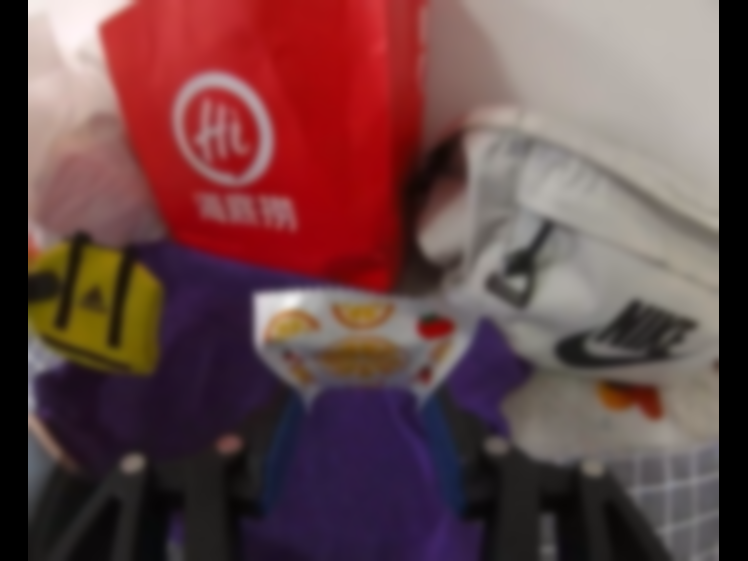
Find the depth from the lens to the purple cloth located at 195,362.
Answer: 9.3 inches
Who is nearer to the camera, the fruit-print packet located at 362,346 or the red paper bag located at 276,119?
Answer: the fruit-print packet
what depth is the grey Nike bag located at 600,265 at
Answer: 6.8 inches
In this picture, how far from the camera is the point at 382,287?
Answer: 10.2 inches
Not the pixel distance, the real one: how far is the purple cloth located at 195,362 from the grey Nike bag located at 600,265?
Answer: 11.9 inches
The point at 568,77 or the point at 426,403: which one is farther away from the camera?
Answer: the point at 568,77
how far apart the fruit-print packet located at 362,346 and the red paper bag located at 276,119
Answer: 6.0 inches
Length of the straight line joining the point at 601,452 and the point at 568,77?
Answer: 11.9 inches
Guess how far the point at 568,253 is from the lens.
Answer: 7.2 inches
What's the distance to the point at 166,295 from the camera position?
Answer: 10.9 inches
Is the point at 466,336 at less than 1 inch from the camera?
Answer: no
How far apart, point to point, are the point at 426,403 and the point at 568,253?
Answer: 5.6 inches
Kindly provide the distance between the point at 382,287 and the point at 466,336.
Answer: 6.7 inches
